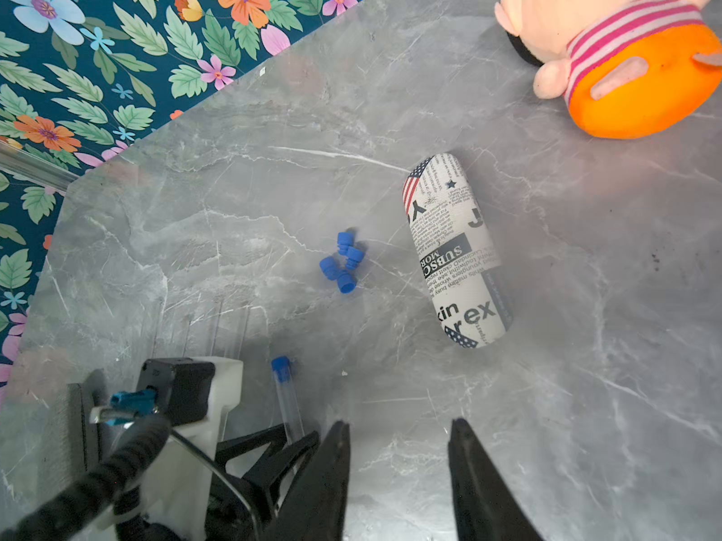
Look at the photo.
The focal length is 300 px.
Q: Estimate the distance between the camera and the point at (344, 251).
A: 31 centimetres
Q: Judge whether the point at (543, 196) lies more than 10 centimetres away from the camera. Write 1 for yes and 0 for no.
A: 1
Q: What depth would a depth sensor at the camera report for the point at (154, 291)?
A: 46 centimetres
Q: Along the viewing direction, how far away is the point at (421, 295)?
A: 26 centimetres
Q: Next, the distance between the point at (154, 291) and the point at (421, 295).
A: 40 centimetres
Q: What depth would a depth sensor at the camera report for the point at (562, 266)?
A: 22 centimetres
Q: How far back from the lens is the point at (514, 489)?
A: 20 centimetres
